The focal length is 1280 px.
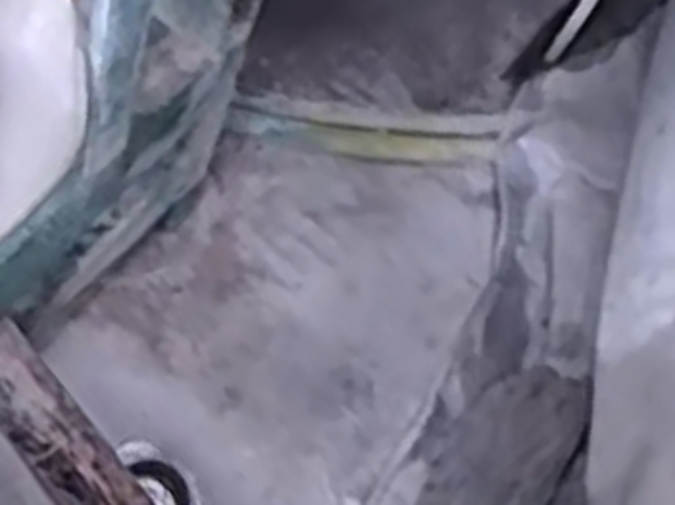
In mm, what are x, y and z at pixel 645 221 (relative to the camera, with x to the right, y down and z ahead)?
(239, -26, 1062)

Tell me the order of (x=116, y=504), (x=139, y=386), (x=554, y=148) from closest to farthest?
(x=116, y=504), (x=139, y=386), (x=554, y=148)

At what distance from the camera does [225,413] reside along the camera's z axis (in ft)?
4.358

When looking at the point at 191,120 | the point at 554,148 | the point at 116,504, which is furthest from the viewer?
the point at 554,148

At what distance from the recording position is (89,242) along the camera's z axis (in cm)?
116.5

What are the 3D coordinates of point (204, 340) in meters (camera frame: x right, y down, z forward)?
(-0.139, 0.093, 1.346)

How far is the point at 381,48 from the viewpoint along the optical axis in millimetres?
1528

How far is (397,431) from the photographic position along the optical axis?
1356 millimetres

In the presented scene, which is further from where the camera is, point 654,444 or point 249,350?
point 249,350

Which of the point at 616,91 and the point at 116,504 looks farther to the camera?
the point at 616,91

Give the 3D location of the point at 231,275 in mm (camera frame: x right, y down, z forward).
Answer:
(-114, 25, 1382)

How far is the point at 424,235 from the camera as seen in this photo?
4.756 ft

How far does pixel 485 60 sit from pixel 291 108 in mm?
249

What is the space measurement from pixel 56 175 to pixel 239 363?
0.430 m

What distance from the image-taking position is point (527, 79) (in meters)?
1.529

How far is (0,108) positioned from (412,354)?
59.3 centimetres

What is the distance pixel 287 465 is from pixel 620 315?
0.402 metres

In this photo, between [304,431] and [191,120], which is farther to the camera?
[304,431]

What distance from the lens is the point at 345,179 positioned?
145.2 centimetres

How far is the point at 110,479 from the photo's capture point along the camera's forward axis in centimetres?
98.6

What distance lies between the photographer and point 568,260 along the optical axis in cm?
138.8

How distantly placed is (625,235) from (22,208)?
1.620 ft

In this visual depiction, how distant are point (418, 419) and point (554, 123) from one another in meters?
0.363
